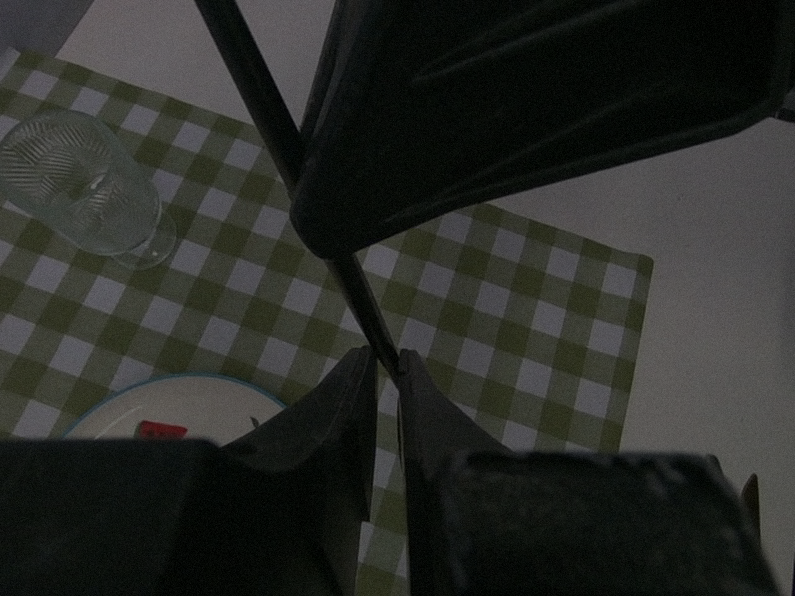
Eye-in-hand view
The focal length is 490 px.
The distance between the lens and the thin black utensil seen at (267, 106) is 82 mm.
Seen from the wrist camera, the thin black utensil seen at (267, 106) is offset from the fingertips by 18 mm to the left.
